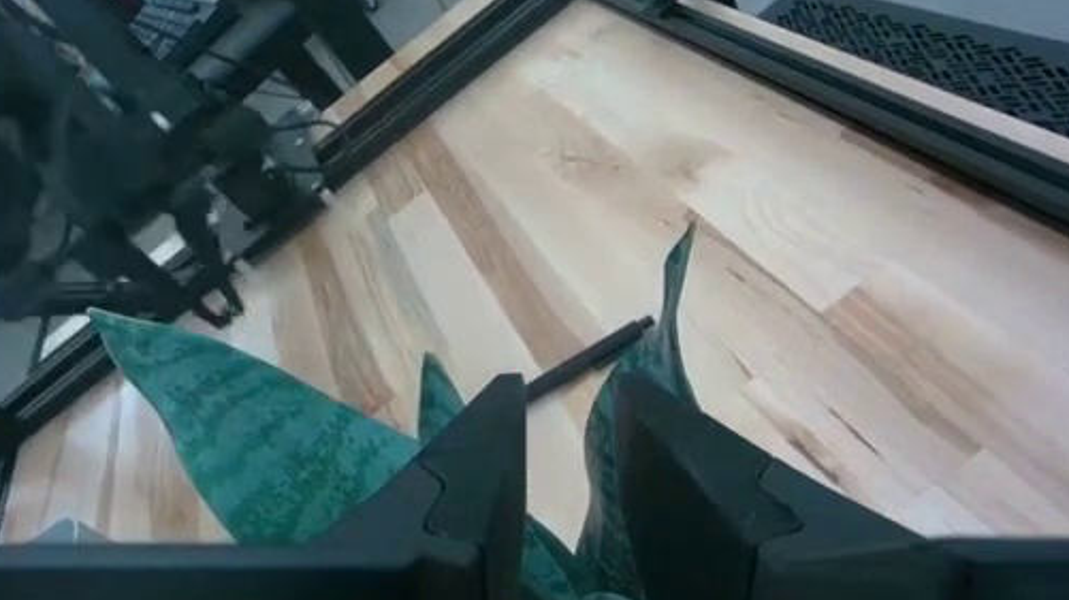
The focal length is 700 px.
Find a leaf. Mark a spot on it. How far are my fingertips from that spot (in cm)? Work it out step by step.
Where the fingertips would meet: at (570, 395), depth ≈ 10.9 cm
Leaf: at (289, 455), depth ≈ 16.7 cm
Ahead = object depth - fingertip depth = 16.7 - 10.9 = 5.8 cm
Right of the fingertips ≈ -6.2 cm
Down from the fingertips ≈ 2.4 cm
Total distance = √(ahead² + right² + down²) = √(5.8² + (-6.2)² + 2.4²) = 8.8 cm
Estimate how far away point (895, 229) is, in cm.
34.6
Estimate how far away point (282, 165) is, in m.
0.675
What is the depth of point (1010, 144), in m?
0.319
